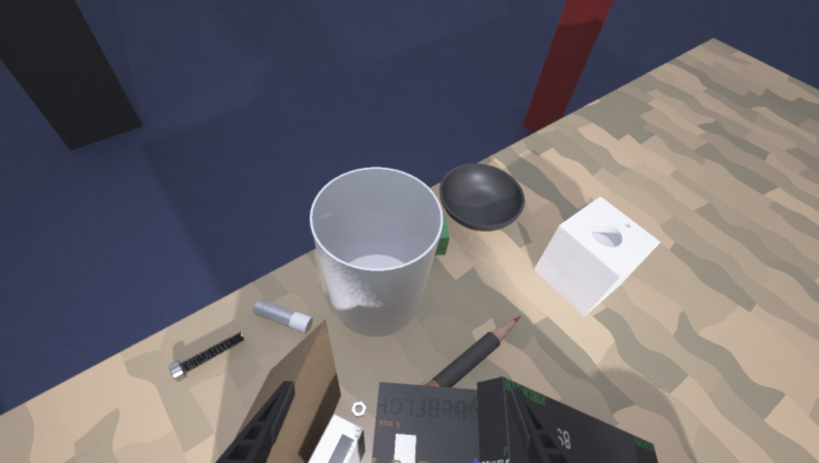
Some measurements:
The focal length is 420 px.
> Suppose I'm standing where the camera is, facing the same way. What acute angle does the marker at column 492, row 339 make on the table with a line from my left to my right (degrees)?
40
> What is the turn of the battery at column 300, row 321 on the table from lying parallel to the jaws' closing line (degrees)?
18
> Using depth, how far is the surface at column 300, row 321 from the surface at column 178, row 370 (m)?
0.097
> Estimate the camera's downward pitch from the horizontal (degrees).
53
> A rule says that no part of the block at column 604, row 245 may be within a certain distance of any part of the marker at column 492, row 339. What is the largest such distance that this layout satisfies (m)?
0.053
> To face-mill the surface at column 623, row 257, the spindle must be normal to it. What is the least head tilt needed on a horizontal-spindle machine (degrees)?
90
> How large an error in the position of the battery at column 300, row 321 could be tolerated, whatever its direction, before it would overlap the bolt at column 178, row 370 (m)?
0.018
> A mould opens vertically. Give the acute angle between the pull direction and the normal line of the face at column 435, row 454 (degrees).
0
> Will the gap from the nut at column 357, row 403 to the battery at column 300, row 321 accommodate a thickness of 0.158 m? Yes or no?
No.
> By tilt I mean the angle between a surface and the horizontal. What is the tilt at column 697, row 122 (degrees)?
0
